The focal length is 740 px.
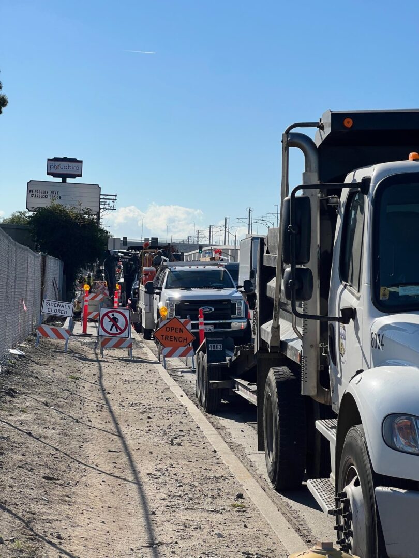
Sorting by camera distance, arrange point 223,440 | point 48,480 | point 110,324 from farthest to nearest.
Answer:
1. point 110,324
2. point 223,440
3. point 48,480

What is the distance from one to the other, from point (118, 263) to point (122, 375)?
29437 mm

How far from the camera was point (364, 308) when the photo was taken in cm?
459

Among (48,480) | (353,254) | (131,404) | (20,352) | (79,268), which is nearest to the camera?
(353,254)

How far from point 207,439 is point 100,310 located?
824cm

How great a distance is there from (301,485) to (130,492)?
5.25ft

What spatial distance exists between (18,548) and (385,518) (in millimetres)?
2443

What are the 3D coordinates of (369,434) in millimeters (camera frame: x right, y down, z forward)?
(806, 785, 3738)

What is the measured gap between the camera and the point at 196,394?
11.9 meters

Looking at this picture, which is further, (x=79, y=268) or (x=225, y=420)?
(x=79, y=268)

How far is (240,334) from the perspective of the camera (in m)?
16.8

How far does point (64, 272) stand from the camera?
41.7 m

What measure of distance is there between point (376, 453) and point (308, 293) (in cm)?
157

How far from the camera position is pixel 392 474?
3.51 metres

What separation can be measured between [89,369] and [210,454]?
7.20 meters

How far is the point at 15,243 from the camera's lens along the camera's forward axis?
1549 centimetres

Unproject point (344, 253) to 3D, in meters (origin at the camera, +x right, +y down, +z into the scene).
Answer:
(0.96, -0.18, 5.26)

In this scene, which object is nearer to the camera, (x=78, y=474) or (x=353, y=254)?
(x=353, y=254)

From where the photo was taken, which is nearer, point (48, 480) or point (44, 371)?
point (48, 480)

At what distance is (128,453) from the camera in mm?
8234

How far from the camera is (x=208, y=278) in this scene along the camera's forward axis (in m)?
18.4

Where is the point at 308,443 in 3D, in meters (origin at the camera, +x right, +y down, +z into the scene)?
(0.89, 1.47, 6.62)

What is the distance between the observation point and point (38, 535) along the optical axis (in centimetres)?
508
